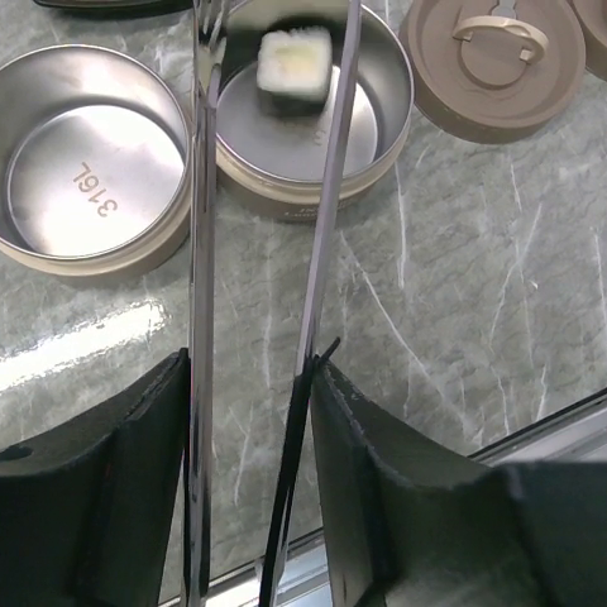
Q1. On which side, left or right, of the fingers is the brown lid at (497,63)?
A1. Should be right.

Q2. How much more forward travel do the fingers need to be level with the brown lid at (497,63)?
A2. 22.9 centimeters ahead.

